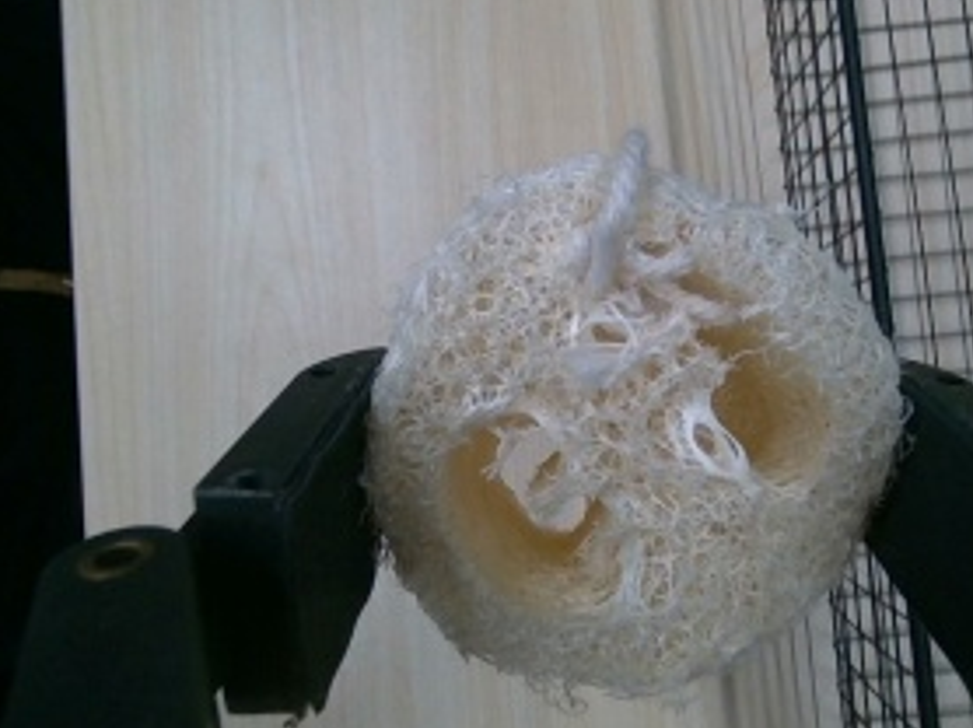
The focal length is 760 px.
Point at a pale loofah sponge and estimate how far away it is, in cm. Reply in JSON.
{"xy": [635, 428], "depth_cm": 7.0}
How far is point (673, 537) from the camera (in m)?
0.07
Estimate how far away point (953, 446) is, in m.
0.08
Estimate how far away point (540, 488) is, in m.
0.07
